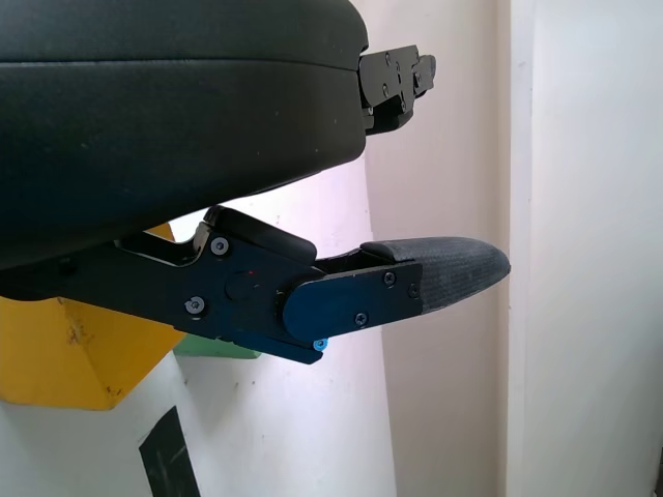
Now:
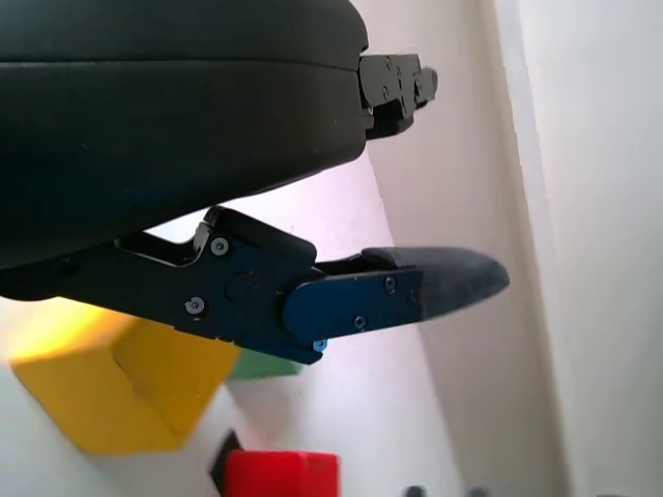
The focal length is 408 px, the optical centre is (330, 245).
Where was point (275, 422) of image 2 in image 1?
[219, 407]
